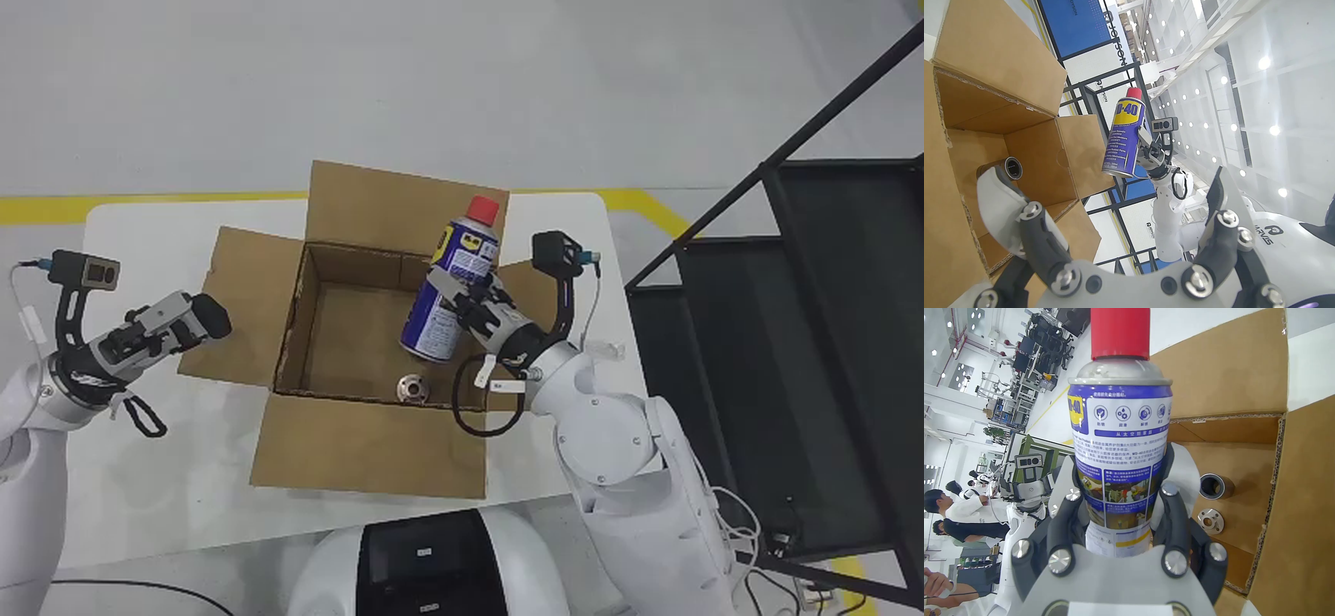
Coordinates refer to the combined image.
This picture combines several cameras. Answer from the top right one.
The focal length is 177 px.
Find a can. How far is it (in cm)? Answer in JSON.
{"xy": [1123, 135], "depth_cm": 34.5}
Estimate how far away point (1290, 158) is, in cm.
392.4
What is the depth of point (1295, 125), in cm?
363.2
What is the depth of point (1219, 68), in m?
4.86
